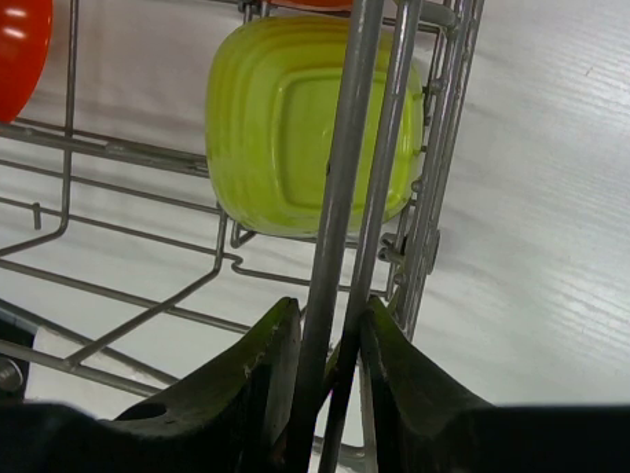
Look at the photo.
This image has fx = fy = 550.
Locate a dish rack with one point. <352, 109>
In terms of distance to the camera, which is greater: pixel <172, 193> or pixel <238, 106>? pixel <172, 193>
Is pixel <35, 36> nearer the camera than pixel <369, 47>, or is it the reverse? pixel <369, 47>
